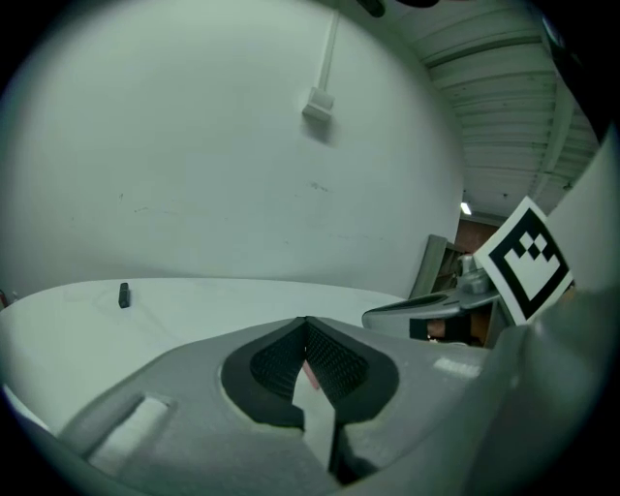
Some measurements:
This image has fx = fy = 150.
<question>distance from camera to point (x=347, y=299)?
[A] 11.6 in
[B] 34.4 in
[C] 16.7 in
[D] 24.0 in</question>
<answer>[C]</answer>
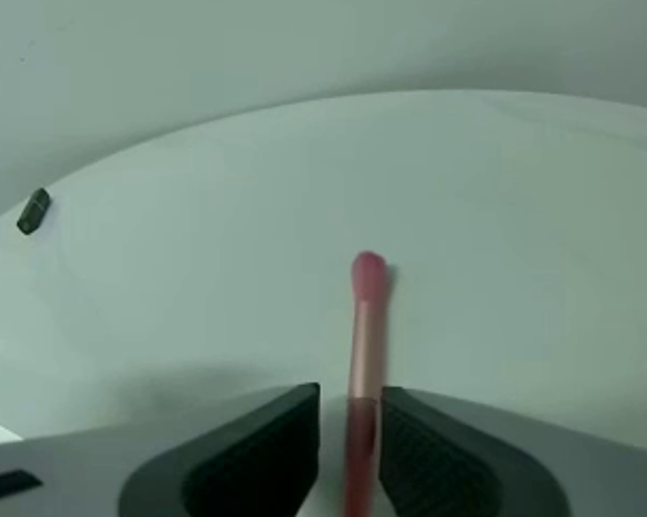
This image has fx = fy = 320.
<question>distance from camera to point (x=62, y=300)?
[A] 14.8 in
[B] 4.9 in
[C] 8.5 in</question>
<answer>[C]</answer>
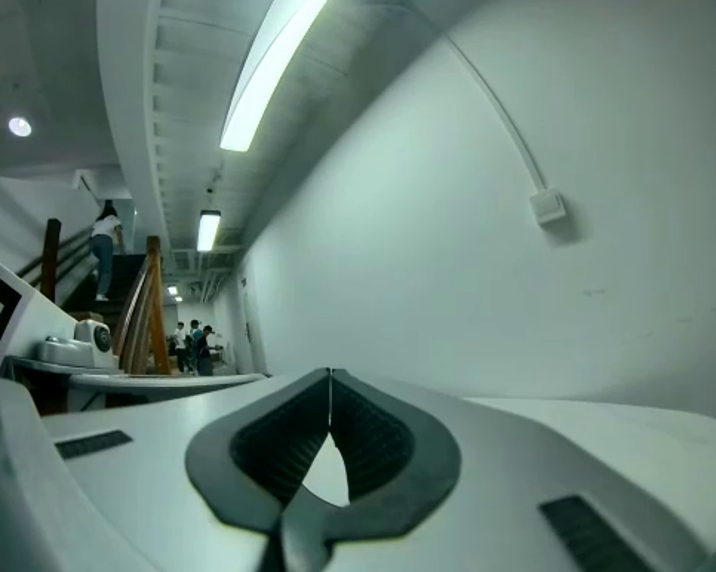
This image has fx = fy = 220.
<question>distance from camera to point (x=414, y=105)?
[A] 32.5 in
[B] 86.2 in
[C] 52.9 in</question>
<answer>[A]</answer>
